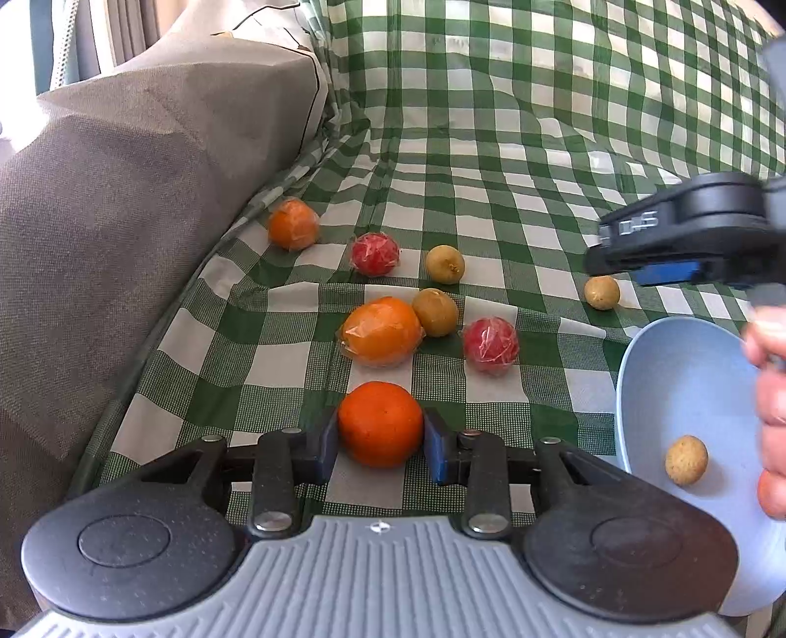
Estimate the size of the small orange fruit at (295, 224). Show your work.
True span ≈ 3.6 cm
Opposite edges: (279, 246), (309, 207)
Span in pixels = sqrt((309 - 279)^2 + (246 - 207)^2) = 49 px
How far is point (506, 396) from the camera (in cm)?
17.8
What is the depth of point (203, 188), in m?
0.20
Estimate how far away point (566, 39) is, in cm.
33.7
